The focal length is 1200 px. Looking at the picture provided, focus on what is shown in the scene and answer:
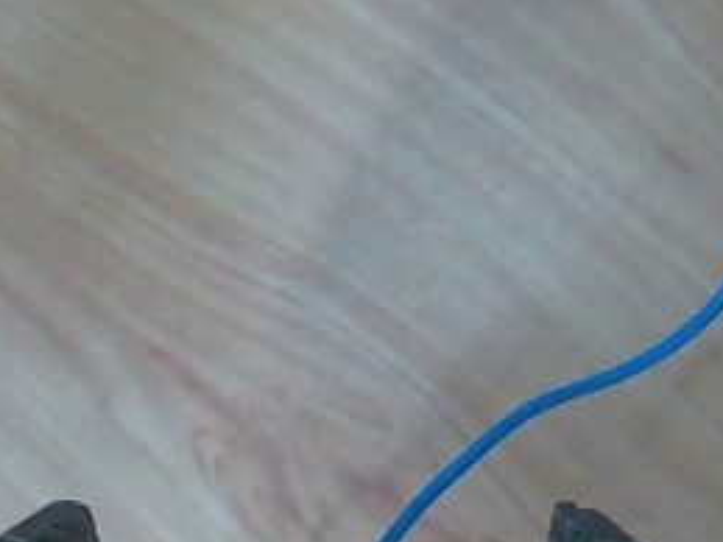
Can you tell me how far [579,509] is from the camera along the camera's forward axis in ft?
0.508

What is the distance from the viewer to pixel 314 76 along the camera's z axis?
0.597 ft

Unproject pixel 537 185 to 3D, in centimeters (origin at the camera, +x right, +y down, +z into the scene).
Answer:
(2.4, -1.1, 16.8)

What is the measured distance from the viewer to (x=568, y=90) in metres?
0.164

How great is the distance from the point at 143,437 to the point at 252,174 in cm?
5.2

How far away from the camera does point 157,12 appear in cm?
19.3

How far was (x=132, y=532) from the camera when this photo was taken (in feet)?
0.696

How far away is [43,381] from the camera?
21.7 cm

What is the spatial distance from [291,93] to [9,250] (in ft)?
0.214

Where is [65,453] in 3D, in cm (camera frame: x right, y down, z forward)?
(-5.4, 3.4, 21.7)

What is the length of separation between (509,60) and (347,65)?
0.025m

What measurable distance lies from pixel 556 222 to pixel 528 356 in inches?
0.78

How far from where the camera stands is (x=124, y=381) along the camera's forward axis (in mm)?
208

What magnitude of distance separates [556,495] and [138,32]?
9.8cm

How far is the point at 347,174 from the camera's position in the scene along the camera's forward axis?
0.596 ft

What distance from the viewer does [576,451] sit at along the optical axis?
171mm

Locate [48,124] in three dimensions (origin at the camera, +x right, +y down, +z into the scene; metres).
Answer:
(-0.053, -0.024, 0.207)
